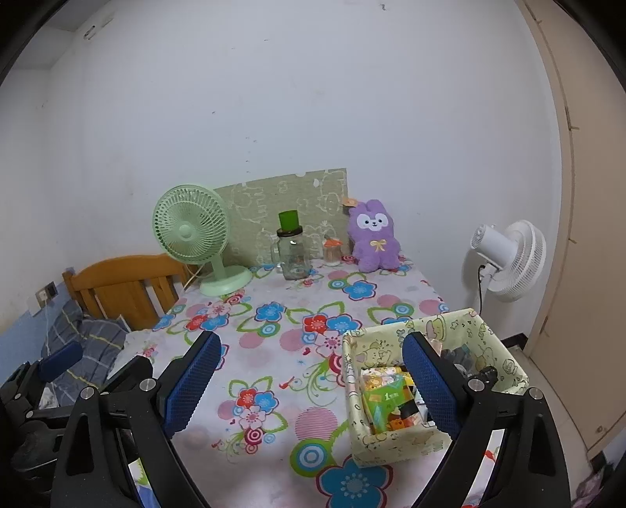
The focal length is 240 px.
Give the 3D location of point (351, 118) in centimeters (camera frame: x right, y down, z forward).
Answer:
(12.4, -45.5, 62.3)

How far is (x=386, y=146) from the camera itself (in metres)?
0.655

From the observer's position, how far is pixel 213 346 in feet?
0.333

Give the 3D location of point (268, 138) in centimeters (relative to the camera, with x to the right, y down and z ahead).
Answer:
(-13.0, -39.5, 65.3)

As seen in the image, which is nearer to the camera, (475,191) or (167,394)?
(167,394)

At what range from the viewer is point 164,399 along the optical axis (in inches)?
2.41

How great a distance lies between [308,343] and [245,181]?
535mm

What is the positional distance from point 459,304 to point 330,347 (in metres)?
0.754

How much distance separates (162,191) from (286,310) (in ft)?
2.031

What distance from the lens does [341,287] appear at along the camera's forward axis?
0.605 m

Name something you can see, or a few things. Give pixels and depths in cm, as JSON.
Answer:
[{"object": "purple plush", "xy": [375, 238], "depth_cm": 64.3}, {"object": "fabric basket", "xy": [427, 440], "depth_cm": 16.2}]

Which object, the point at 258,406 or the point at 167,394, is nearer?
the point at 167,394

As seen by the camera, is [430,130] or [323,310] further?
[430,130]

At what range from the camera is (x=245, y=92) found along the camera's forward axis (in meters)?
0.585

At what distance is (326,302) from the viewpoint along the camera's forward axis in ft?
1.809

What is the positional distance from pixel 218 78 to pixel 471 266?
114.4cm

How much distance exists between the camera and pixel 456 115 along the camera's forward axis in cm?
58.6

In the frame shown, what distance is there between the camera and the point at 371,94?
0.587m
